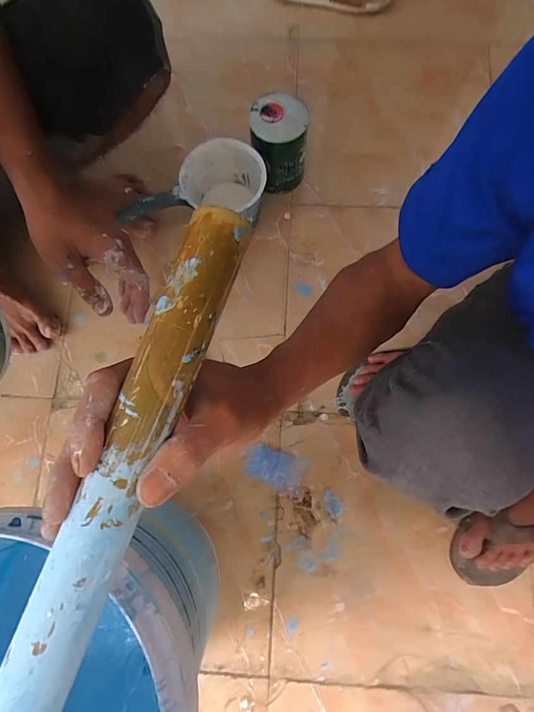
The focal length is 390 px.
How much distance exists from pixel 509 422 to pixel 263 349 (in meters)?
0.476

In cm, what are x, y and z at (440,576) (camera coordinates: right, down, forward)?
(27.2, 34.5, 60.9)

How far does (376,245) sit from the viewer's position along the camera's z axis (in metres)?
0.744

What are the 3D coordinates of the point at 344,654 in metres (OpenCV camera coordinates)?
(0.118, 0.455, 0.593)

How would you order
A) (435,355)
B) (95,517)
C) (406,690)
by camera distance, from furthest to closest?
(406,690), (435,355), (95,517)

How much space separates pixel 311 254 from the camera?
29.21 inches

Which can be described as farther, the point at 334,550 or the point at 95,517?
the point at 334,550

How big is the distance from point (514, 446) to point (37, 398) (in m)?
0.715

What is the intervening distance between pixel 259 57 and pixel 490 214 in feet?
2.507

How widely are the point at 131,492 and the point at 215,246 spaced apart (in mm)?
128

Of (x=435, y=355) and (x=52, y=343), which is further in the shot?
(x=52, y=343)

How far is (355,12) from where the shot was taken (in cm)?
89.4

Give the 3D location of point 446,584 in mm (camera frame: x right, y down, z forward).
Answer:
(280, 357, 608)

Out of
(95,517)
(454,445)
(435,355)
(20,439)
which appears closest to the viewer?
(95,517)

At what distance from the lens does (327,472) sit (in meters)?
0.655

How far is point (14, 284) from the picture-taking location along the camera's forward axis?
657 millimetres

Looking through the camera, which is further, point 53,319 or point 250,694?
point 53,319

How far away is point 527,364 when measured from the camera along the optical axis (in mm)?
292

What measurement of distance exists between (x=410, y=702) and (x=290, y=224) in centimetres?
80.6

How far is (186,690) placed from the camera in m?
0.297

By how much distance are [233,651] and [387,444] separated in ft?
1.672

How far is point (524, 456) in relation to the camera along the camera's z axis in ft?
0.842

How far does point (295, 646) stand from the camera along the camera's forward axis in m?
0.596
